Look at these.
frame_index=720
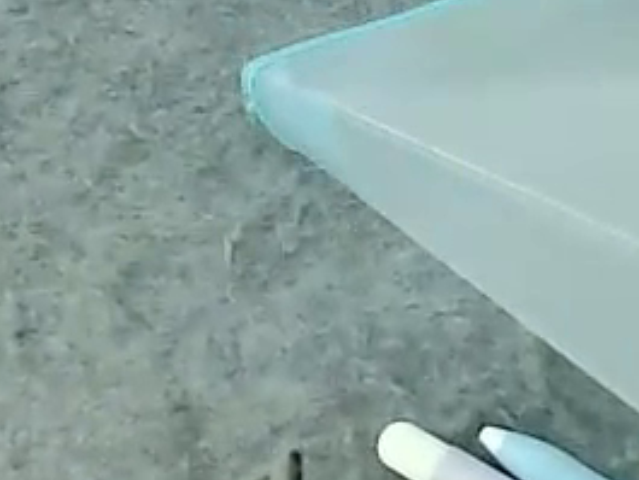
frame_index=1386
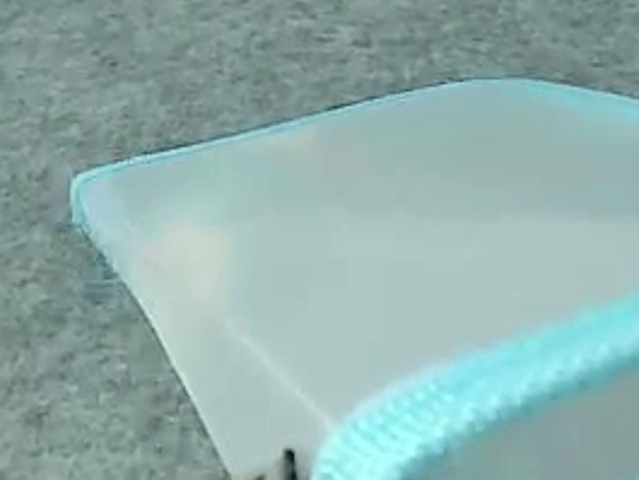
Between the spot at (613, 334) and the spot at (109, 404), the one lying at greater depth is the spot at (109, 404).
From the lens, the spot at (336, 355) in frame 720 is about 11 inches away.
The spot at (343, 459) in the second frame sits 4 inches from the camera.
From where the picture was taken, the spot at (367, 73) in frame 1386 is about 15 inches away.
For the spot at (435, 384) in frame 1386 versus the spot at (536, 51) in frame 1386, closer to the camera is the spot at (435, 384) in frame 1386.
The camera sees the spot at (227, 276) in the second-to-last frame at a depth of 12 inches.
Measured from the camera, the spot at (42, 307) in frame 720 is 12 inches away.
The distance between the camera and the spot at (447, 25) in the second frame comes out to 16 inches.
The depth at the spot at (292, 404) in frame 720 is 11 inches.
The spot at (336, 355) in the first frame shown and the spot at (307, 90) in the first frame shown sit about 4 inches from each other.
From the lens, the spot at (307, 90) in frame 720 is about 13 inches away.
